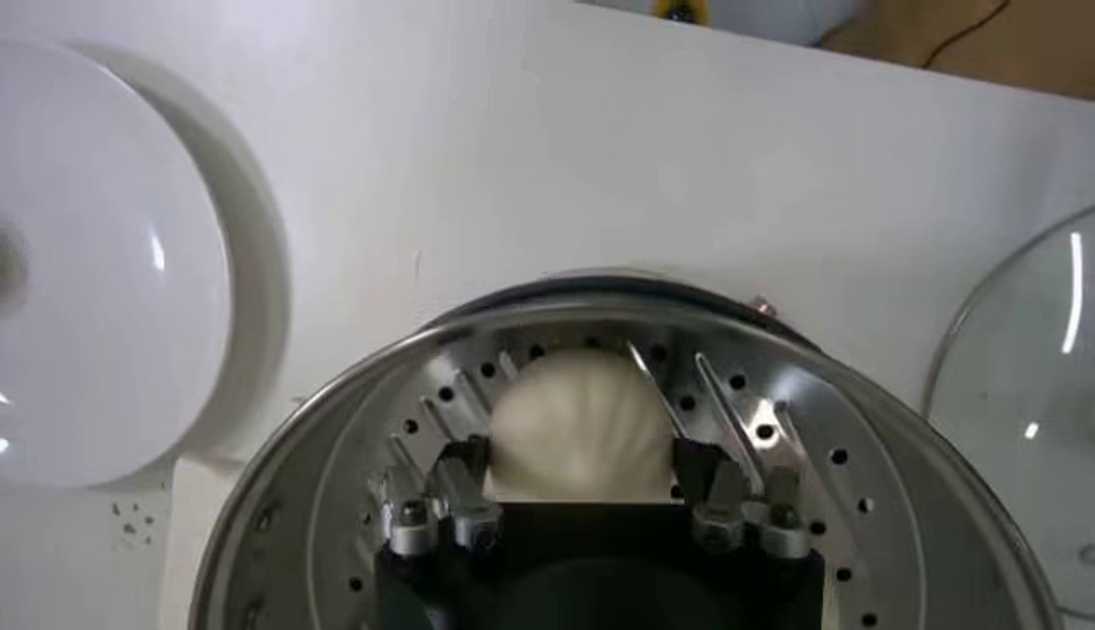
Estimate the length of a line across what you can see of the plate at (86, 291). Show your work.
Actual size: about 28.7 cm
Edge pixels: (117, 77), (117, 478)
Apparent size = 478 - 77 = 401 px
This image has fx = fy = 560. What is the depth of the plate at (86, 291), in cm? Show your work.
Distance = focal length * actual size / apparent size = 560 * 28.7 / 401 = 40.1 cm
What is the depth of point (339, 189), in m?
0.390
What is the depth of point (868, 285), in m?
0.365
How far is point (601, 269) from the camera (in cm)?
37.8
